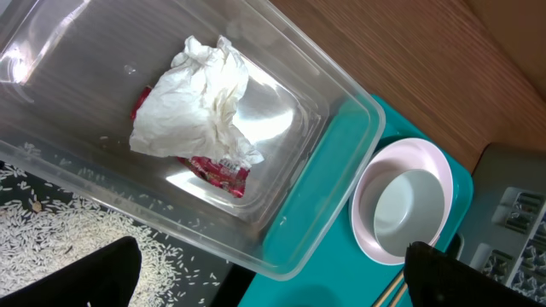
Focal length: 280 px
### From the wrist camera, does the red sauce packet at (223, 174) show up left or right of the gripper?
left

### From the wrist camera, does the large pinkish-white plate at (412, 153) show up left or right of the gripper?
right

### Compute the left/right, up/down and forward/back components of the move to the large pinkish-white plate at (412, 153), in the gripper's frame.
right 20.0 cm; down 10.2 cm; forward 28.7 cm

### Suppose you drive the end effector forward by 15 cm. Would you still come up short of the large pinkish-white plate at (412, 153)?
yes

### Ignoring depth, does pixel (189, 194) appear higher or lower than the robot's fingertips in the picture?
higher

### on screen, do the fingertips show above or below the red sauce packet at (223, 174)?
below

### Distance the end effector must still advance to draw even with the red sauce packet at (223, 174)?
approximately 17.2 cm

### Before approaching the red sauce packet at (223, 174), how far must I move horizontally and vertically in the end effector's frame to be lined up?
left 5.1 cm; down 6.9 cm

